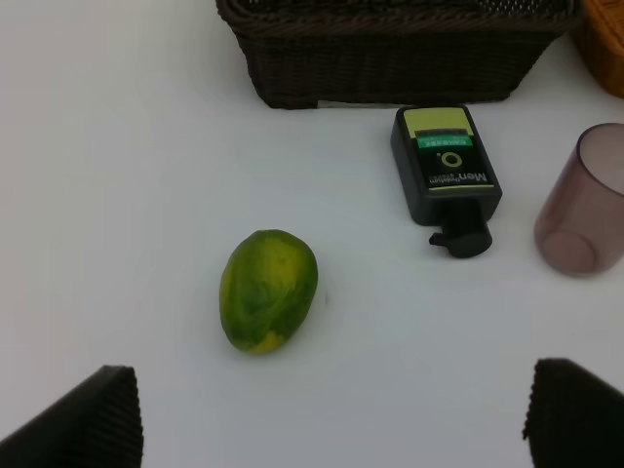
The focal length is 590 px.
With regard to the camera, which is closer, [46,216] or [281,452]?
[281,452]

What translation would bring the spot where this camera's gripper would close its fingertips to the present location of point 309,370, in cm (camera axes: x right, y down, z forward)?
(-0.8, 5.6, 26.3)

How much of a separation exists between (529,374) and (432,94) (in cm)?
26.4

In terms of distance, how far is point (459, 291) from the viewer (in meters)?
0.430

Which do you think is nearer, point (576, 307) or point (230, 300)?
point (230, 300)

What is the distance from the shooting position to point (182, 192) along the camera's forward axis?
0.467m

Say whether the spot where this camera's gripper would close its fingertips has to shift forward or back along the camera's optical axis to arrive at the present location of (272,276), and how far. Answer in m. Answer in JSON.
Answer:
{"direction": "forward", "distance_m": 0.236}

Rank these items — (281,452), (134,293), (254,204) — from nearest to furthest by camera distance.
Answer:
(281,452)
(134,293)
(254,204)

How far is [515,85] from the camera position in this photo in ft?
1.758

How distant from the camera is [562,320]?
42.2 cm

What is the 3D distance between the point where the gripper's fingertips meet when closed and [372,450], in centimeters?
25.7

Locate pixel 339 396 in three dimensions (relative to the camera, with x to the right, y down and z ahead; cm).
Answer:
(1.4, 10.1, 37.8)

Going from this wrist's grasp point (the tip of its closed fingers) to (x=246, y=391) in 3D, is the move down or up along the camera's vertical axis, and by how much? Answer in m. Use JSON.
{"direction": "down", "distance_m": 0.067}

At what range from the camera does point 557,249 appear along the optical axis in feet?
1.412

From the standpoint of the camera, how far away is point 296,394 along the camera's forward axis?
376mm

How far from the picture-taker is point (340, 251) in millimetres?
445

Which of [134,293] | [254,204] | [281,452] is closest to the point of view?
[281,452]

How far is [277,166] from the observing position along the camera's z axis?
492 mm

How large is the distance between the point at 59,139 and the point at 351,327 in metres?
0.286

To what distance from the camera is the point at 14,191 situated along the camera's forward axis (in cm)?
45.5

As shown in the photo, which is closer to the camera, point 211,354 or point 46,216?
point 211,354

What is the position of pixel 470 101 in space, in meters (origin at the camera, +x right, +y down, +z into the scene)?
(0.142, -0.126, 0.551)

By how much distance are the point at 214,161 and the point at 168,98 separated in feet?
0.283

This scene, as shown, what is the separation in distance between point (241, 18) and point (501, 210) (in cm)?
25.2

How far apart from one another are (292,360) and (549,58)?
0.419 meters

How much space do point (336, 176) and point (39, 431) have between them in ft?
1.340

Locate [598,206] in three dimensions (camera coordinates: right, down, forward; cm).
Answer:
(17.8, -2.0, 37.8)
